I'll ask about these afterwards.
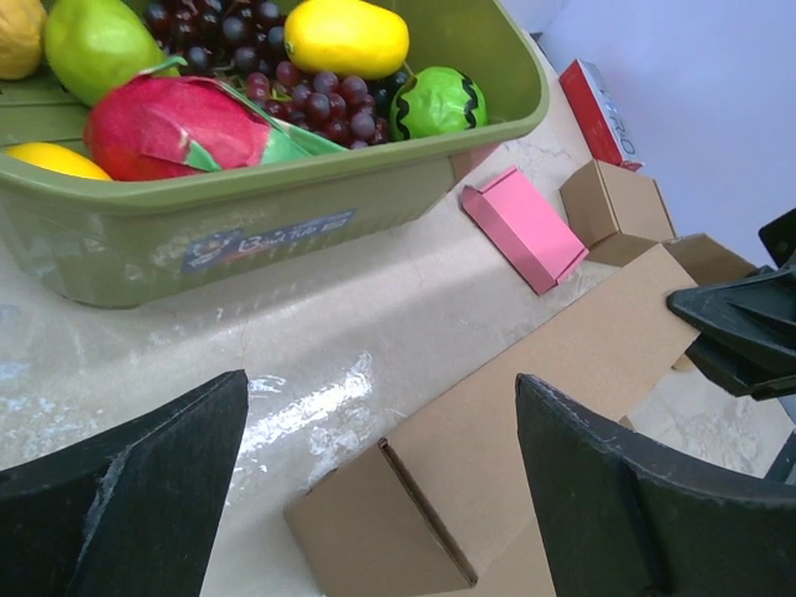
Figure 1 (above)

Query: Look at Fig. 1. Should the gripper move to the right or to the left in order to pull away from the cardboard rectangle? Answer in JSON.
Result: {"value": "left"}
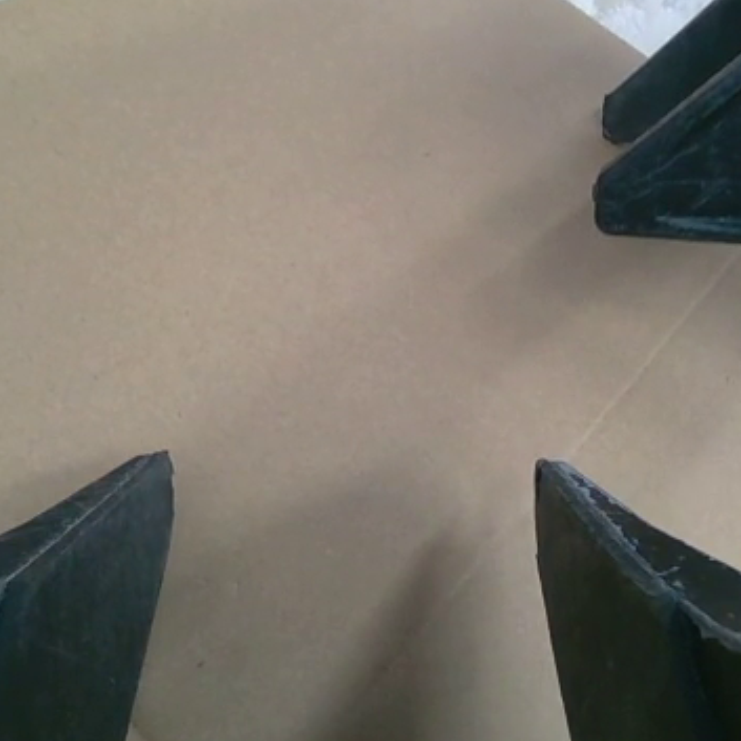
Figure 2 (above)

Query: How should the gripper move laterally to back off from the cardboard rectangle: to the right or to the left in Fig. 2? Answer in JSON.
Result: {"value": "right"}
